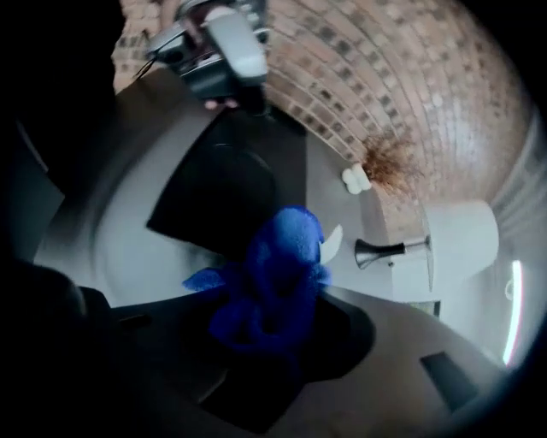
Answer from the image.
**Question:** I want to know how far the spot at x=380, y=263 is from the camera. (in cm)
**Answer:** 44.8

**Question:** What's the 3D distance the spot at x=334, y=129 to the spot at x=199, y=117? (in cm)
**Answer:** 55.3

**Question:** what depth is the spot at x=199, y=117 at
(in cm)
**Answer:** 19.2

